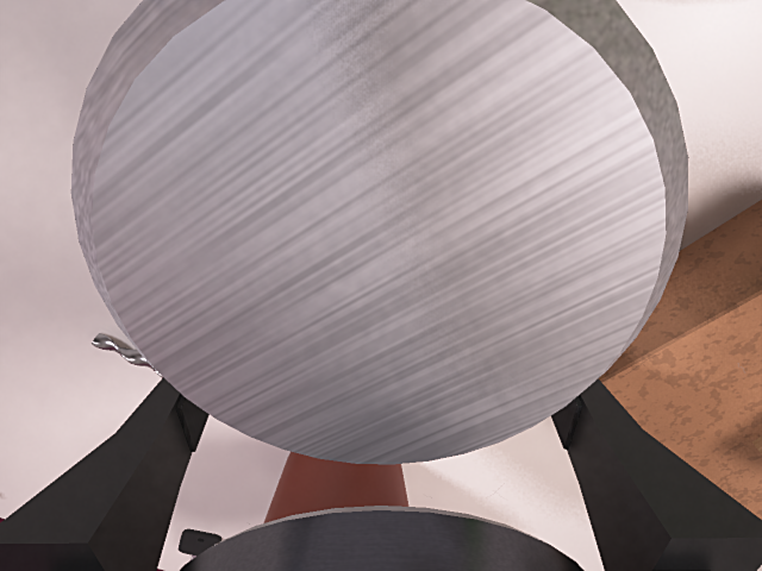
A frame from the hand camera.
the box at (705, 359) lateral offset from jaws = 4 inches to the right
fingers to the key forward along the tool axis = 2 inches
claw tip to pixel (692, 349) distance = 4 inches
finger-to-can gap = 4 inches
